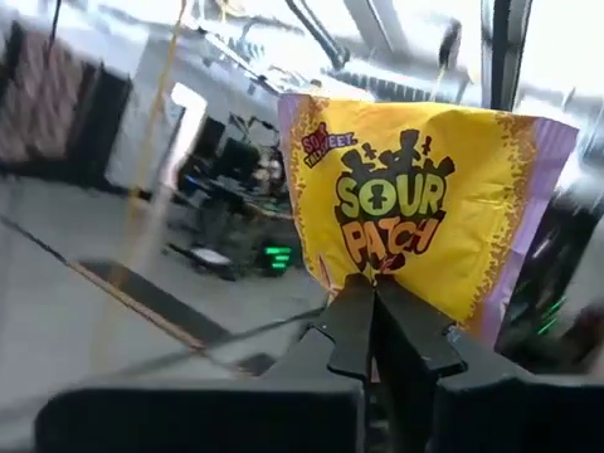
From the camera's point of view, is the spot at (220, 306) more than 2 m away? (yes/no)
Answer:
yes
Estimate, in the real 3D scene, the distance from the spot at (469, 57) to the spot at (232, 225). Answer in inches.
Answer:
125.4 in
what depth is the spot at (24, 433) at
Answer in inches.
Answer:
69.6 in
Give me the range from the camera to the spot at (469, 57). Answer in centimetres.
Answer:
371.8 cm
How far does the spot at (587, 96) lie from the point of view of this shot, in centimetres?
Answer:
348.3 cm
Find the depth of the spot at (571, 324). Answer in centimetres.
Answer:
375.2 cm
